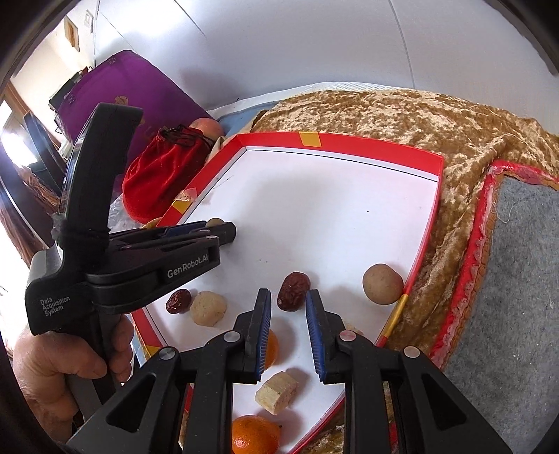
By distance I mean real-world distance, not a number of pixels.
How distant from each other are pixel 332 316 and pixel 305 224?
0.095m

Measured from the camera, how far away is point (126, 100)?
24.9 centimetres

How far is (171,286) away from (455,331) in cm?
15.9

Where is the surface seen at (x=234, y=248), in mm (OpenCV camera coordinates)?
(-47, 9, 196)

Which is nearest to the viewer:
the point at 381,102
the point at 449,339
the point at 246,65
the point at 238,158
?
the point at 449,339

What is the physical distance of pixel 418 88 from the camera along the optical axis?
210 millimetres

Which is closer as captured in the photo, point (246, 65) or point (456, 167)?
point (456, 167)

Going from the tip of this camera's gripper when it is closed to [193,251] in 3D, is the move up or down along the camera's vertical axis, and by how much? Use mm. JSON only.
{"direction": "up", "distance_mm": 30}

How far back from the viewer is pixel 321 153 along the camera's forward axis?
0.704ft

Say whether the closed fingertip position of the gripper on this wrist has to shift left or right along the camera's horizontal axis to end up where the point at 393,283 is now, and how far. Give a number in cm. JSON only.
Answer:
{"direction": "right", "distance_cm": 6.0}

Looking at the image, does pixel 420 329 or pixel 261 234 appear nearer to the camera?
pixel 420 329

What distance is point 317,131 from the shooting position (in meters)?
0.239

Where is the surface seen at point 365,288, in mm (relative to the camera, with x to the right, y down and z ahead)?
(48, 29, 120)

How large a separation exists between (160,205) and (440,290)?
321 mm

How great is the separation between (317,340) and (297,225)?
0.112 m

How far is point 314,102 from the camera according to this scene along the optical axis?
26.6 cm

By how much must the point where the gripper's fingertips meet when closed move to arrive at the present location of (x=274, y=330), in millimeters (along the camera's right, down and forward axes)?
(-9, 28, 12)

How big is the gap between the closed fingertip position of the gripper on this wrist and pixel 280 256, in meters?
0.048

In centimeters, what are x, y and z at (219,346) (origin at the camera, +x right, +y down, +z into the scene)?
(-2.5, 4.1, 7.2)

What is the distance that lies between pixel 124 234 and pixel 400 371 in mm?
200

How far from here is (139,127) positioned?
0.991 ft

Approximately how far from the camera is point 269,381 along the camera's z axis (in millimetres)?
106

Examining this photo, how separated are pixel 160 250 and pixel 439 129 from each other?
26.2 centimetres

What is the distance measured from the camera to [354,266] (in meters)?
0.142

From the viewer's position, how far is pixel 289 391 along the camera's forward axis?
0.347ft

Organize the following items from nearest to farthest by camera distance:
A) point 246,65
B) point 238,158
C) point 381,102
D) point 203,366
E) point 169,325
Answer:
point 203,366
point 169,325
point 381,102
point 238,158
point 246,65

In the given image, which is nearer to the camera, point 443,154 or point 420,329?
point 420,329
